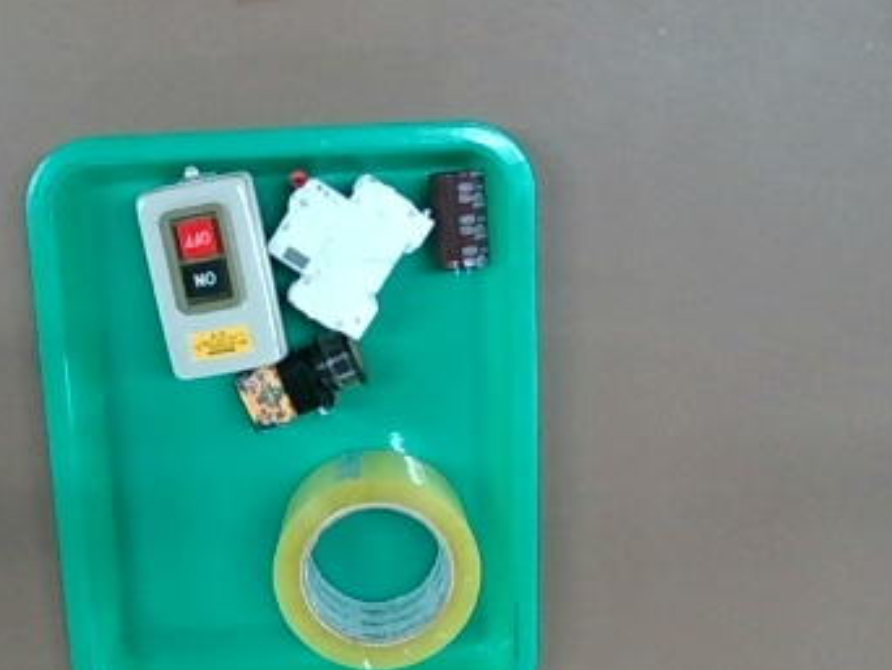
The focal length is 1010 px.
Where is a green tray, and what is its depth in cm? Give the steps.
Location: (173, 494)
Opposite edges: (47, 433), (534, 416)
Apparent size = sqrt((534 - 47)**2 + (433 - 416)**2) = 487 px
Actual size ~ 26.4 cm
Distance = focal length * actual size / apparent size = 1010 * 26.4 / 487 = 54.8 cm
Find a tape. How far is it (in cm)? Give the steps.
Location: (400, 632)
Opposite edges: (378, 452), (378, 668)
Apparent size = 668 - 452 = 216 px
Actual size ~ 11.8 cm
Distance = focal length * actual size / apparent size = 1010 * 11.8 / 216 = 55.2 cm
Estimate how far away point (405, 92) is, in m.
0.537
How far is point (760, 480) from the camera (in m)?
0.579
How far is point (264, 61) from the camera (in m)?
0.535
